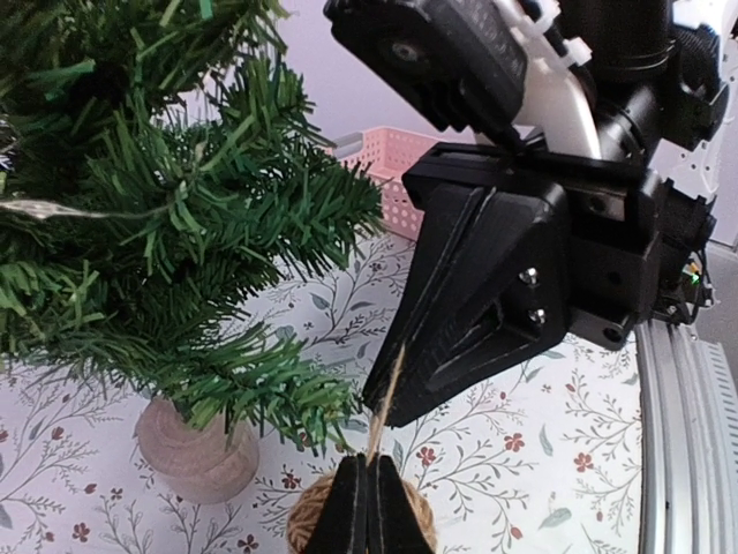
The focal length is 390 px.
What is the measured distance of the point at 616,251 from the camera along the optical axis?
0.354 ft

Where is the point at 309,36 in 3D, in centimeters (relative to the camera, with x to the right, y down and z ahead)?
(-11.5, -48.0, 70.1)

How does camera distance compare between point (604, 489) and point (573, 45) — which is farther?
point (604, 489)

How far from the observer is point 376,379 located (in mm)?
122

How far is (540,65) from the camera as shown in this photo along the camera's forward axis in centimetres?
9.7

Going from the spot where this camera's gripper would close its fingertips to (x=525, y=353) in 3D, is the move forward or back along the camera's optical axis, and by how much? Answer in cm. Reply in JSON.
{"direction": "forward", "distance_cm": 4.1}

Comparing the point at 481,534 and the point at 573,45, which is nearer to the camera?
the point at 573,45

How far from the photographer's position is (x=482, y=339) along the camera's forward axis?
13.7 centimetres

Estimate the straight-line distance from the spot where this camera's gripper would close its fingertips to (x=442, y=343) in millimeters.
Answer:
43

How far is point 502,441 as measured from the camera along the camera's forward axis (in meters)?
0.284

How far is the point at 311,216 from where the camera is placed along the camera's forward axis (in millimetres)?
160

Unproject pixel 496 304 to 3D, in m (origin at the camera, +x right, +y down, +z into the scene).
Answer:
(0.048, 0.012, 0.138)

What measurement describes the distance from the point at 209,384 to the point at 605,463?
308 mm

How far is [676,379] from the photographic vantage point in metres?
0.316

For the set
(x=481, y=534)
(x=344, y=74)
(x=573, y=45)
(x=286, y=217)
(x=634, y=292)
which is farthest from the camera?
(x=344, y=74)

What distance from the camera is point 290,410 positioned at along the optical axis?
11.2 centimetres

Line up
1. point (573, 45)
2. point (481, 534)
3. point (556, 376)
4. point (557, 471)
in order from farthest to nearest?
point (556, 376) → point (557, 471) → point (481, 534) → point (573, 45)

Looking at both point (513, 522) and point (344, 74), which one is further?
point (344, 74)

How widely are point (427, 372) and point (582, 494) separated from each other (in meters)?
0.236

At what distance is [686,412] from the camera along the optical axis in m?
0.282

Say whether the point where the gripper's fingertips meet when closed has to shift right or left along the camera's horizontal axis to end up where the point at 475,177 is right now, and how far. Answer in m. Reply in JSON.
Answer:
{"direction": "right", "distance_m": 0.038}

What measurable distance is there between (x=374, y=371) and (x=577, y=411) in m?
0.273

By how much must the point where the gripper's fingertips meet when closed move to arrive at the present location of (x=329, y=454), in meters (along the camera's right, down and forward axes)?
(-0.028, 0.087, 0.183)

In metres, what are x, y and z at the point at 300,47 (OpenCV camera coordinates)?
(-0.136, -0.466, 0.723)

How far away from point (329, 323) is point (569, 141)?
31.4cm

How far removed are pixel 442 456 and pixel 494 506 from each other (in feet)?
0.186

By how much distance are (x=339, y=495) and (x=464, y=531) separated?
0.702 feet
